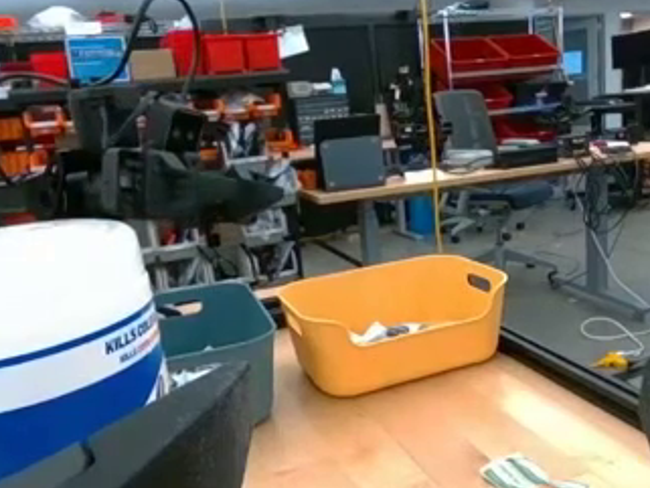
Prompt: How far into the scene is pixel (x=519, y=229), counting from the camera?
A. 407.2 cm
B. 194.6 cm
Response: A.

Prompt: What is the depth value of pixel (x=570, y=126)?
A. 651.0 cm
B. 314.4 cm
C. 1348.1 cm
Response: B.

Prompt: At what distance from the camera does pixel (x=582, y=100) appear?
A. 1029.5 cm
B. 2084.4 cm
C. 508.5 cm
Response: C.

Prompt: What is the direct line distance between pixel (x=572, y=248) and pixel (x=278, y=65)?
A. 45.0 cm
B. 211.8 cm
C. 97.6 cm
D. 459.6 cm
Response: B.

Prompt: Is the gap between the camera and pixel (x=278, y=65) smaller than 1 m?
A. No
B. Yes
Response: A.

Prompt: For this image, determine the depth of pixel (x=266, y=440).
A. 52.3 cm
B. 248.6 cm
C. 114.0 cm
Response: A.

